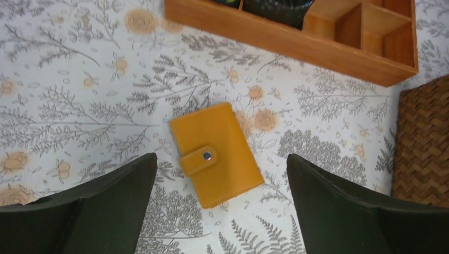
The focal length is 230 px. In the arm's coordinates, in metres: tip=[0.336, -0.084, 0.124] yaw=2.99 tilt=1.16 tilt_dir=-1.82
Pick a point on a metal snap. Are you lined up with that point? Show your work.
Metal snap: at (206, 155)
Going straight down, the gripper lands at: (204, 171)
Error right in the image ≈ 0.002 m
Error up in the image ≈ 0.016 m
Image right, in the arm's axes = (cos(yaw), sin(yaw)) = (cos(2.99), sin(2.99)) = (-0.989, 0.151)
Image up, in the arm's axes = (-sin(yaw), cos(yaw)) = (-0.151, -0.989)
Move = error right × image right + error up × image up = 0.002 × (-0.989, 0.151) + 0.016 × (-0.151, -0.989) = (-0.004, -0.016) m
New position = tip + move = (0.336, -0.084) + (-0.004, -0.016) = (0.332, -0.100) m
Distance to move = √((-0.004)² + (-0.016)²) = 0.016 m
Lined up (within 0.02 m)? 0.016 < 0.02, so yes
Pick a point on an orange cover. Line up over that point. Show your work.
Orange cover: at (218, 165)
Going straight down, the gripper lands at: (204, 171)
Error right in the image ≈ 0.016 m
Error up in the image ≈ 0.008 m
Image right, in the arm's axes = (cos(yaw), sin(yaw)) = (cos(2.99), sin(2.99)) = (-0.989, 0.151)
Image up, in the arm's axes = (-sin(yaw), cos(yaw)) = (-0.151, -0.989)
Move = error right × image right + error up × image up = 0.016 × (-0.989, 0.151) + 0.008 × (-0.151, -0.989) = (-0.017, -0.005) m
New position = tip + move = (0.336, -0.084) + (-0.017, -0.005) = (0.319, -0.089) m
Distance to move = √((-0.017)² + (-0.005)²) = 0.018 m
Lined up already (within 0.02 m)? 0.018 < 0.02, so yes
